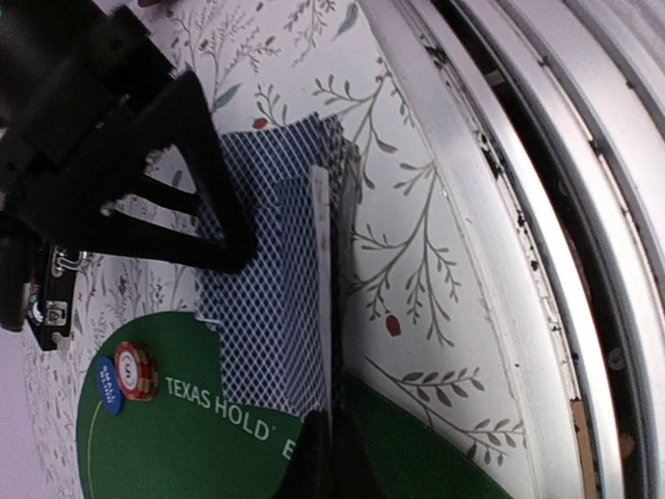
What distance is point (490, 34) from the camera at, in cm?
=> Roughly 12.6 cm from the viewpoint.
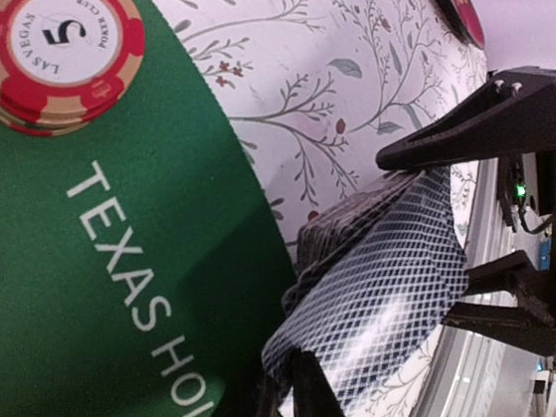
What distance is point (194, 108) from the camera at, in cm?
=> Roughly 9.4 cm from the viewpoint.
